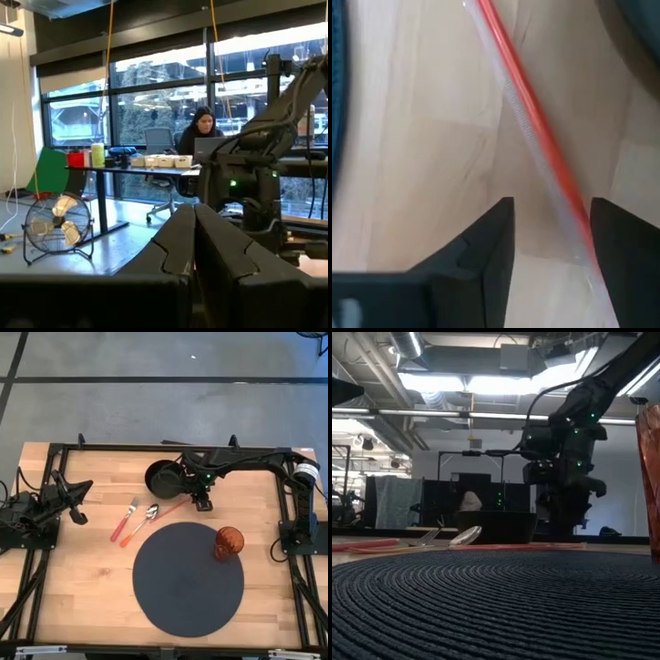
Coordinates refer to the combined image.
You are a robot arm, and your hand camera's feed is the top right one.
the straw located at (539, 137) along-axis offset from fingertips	26 millimetres
